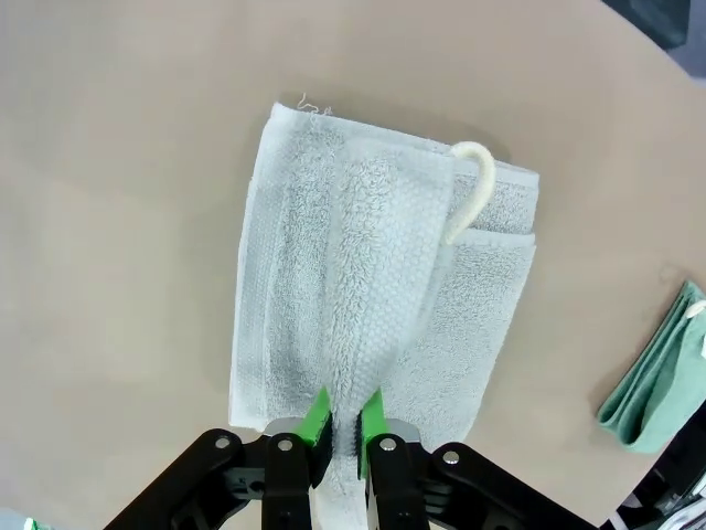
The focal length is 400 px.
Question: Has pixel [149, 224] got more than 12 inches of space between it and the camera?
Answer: No.

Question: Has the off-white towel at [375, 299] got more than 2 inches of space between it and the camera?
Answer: Yes.

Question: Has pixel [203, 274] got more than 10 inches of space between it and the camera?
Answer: No.

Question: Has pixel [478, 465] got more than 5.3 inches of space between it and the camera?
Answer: No.

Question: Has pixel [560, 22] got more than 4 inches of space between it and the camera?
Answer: Yes.

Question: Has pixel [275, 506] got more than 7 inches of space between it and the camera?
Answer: No.

